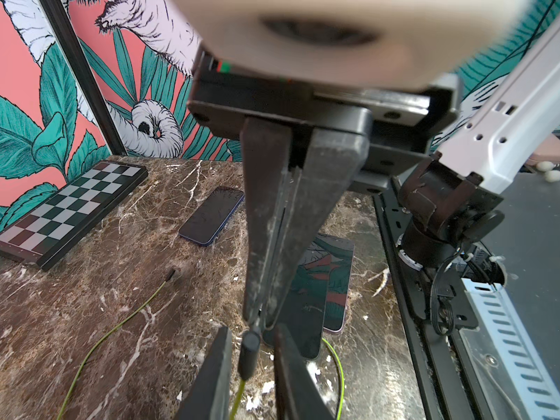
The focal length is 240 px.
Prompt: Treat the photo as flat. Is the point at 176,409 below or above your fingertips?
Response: below

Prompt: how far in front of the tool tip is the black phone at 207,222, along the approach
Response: 33.1 cm

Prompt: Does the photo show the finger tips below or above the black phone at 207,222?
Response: below

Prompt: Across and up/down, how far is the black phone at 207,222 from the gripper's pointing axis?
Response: left 8.6 cm, then down 15.0 cm

